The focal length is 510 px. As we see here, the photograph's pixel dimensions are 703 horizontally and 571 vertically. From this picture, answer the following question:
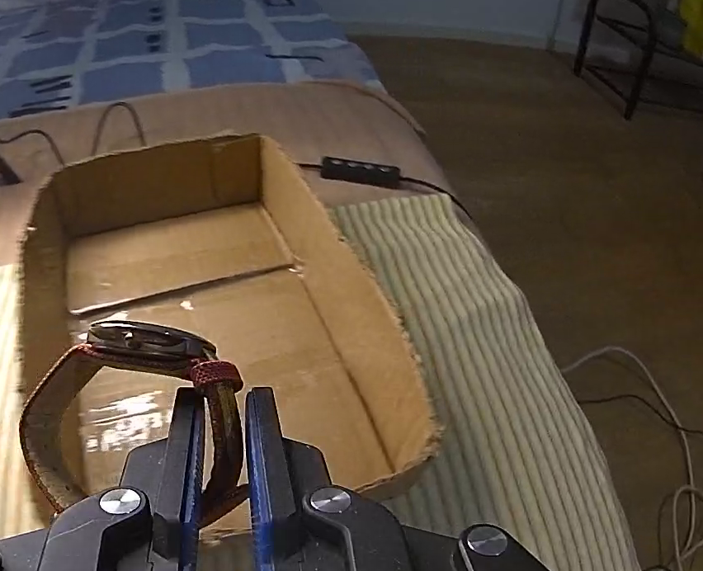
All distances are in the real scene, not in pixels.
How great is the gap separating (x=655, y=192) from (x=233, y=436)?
1.373 metres

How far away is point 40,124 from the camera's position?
46.0 centimetres

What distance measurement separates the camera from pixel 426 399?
219 mm

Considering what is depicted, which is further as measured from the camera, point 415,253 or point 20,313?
point 415,253

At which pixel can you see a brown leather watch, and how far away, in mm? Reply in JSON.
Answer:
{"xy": [143, 342], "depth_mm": 111}

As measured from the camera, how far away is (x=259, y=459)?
0.089 m

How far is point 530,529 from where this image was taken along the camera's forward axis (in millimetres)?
249

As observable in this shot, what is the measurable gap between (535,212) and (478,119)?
37.3 centimetres

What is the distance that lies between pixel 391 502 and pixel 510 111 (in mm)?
1292

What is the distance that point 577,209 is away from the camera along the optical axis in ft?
3.404

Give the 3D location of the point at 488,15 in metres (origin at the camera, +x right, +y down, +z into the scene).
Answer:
(0.566, -0.981, 1.671)

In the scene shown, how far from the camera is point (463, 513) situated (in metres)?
0.250

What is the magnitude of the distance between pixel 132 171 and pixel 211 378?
0.897 feet

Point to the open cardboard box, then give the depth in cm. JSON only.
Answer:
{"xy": [350, 300], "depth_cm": 28.6}

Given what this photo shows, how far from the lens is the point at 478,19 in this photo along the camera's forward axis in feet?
5.500

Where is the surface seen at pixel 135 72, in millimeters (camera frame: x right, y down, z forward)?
(-277, -289, 593)

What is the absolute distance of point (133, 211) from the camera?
346 mm

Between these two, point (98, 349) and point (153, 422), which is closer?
point (98, 349)

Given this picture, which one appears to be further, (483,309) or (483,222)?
(483,222)
